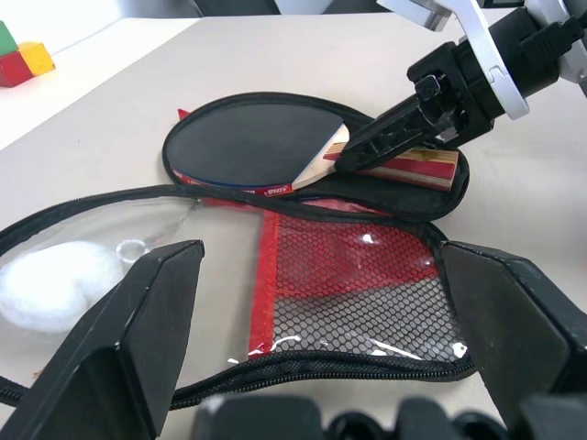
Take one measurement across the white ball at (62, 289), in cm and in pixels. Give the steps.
True size ≈ 5.0 cm
Opposite edges: (62, 243), (62, 332)
Size in the image = 332 − 243 = 89 px
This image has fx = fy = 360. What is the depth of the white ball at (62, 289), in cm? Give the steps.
Distance from the camera = focal length × true size ÷ size in the image = 360 × 5.0 ÷ 89 = 20.2 cm
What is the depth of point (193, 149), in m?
0.325
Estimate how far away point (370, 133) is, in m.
0.246
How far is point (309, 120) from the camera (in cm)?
35.2
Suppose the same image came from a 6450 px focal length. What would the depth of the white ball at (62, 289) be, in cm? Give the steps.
Distance from the camera = focal length × true size ÷ size in the image = 6450 × 5.0 ÷ 89 = 362.4 cm
